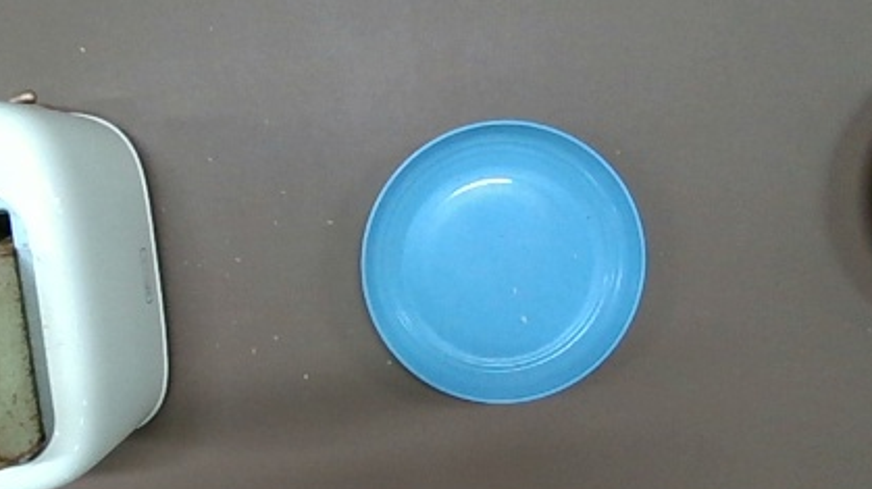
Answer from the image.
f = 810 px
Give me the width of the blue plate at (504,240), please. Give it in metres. 0.197 metres.
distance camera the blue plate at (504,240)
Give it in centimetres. 57.8 centimetres.
